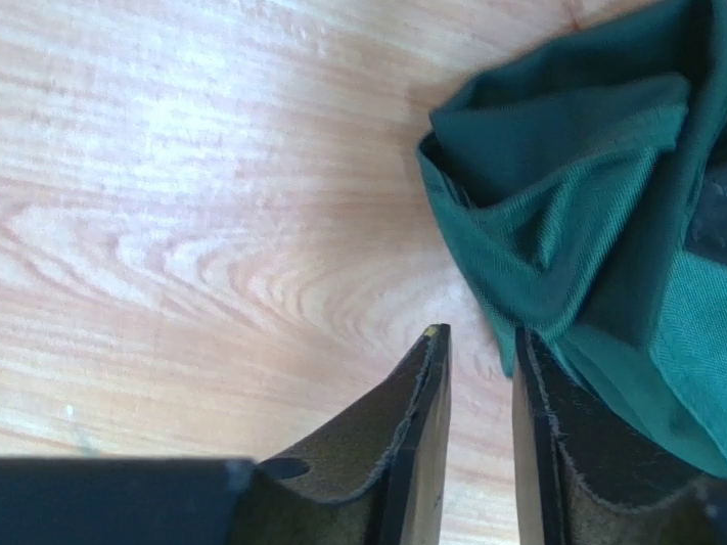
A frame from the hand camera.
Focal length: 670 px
the spot at (603, 93)-the spot at (21, 406) closer to camera ... the spot at (603, 93)
the spot at (398, 172) camera range ... 166 mm
the spot at (382, 426) / the spot at (603, 93) distance ... 99 mm
farthest of the spot at (366, 241) and the spot at (560, 388) ... the spot at (366, 241)
